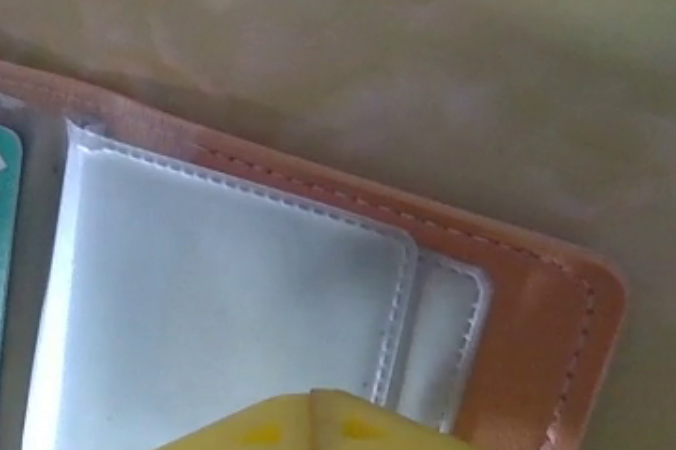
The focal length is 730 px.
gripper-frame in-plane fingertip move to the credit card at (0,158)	Left by 5 centimetres; up by 2 centimetres.
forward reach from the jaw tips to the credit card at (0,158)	4 centimetres.
